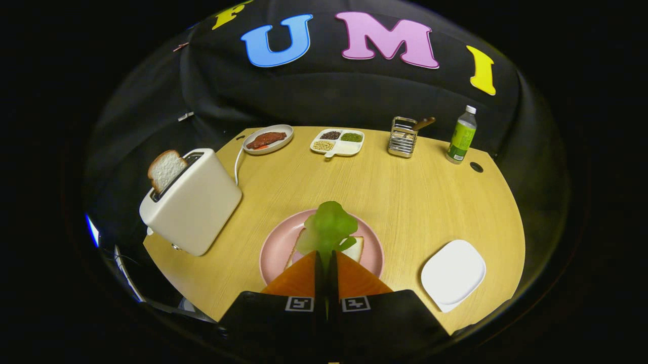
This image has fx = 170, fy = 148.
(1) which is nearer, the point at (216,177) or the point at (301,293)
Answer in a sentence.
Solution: Comparing how far the point at (216,177) and the point at (301,293) are from the camera, the nearer is the point at (301,293).
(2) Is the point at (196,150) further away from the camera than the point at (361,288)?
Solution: yes
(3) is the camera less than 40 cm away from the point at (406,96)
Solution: no
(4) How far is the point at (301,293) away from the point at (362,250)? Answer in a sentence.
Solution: The segment joining the point at (301,293) and the point at (362,250) has a length of 19.1 cm.
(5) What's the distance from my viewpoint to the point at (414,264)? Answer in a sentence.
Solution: Along the camera's viewing axis, the point at (414,264) is 23.4 cm out.
